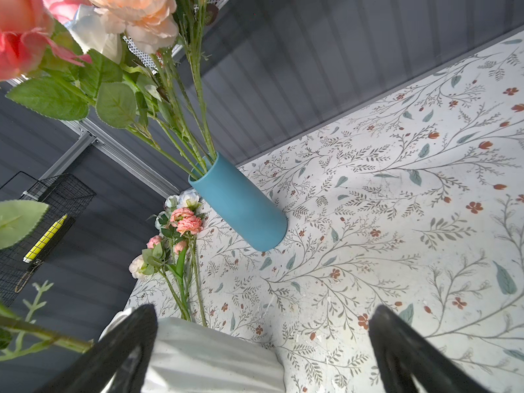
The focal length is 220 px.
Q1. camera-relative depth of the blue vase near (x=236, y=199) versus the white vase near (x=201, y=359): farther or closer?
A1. farther

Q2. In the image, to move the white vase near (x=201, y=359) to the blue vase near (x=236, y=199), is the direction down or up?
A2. up

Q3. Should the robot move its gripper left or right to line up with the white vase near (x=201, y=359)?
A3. left

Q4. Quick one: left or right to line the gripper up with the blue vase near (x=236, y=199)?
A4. left

